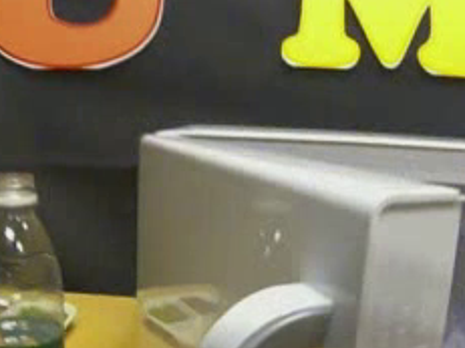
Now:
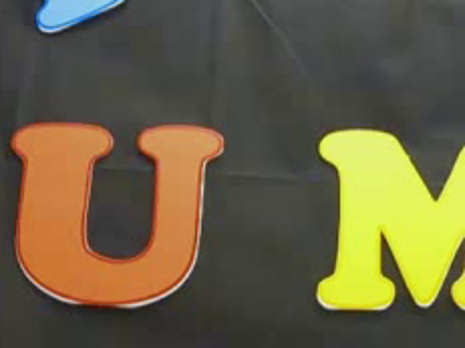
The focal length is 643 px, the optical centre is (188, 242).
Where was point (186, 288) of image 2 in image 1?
[151, 48]
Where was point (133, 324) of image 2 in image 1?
[100, 87]
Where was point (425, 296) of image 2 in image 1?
[391, 58]
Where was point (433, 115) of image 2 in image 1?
out of view
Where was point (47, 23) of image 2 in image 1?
out of view
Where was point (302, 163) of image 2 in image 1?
out of view
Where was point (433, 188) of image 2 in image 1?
out of view
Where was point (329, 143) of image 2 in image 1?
out of view
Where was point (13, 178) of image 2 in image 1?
out of view
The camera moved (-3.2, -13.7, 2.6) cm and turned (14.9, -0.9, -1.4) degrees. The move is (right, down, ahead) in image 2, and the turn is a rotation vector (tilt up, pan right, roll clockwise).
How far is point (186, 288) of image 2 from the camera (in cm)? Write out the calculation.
Match in image 1: (151, 48)
Lens distortion: too large to triangulate
Depth by eye ≈ 87.9 cm
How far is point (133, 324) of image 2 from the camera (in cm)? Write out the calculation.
Match in image 1: (100, 87)
Lens distortion: too large to triangulate
Depth by eye ≈ 87.1 cm
